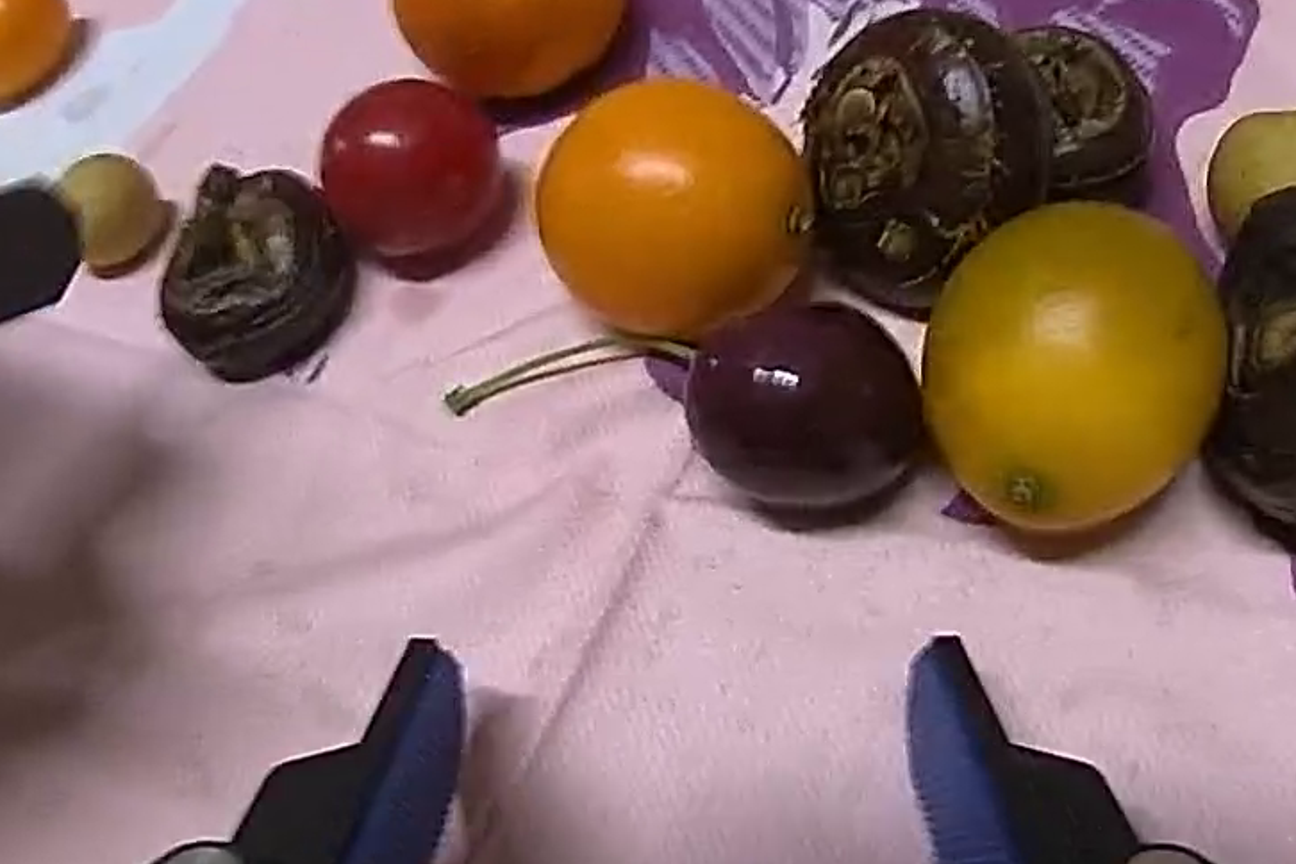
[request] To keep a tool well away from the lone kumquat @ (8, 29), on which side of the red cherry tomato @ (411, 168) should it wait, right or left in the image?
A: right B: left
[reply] A
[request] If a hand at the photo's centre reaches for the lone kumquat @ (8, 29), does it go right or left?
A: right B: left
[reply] B
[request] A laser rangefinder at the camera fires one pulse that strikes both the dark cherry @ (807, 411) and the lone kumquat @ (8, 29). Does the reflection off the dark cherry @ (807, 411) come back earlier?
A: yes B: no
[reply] A
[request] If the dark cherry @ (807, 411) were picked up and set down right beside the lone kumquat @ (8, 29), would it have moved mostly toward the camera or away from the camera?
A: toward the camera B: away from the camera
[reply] B
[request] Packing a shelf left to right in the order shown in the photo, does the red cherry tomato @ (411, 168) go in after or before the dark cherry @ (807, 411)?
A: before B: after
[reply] A
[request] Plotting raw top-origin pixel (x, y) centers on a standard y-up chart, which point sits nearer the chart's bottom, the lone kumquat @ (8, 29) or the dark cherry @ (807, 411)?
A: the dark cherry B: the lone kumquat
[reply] B
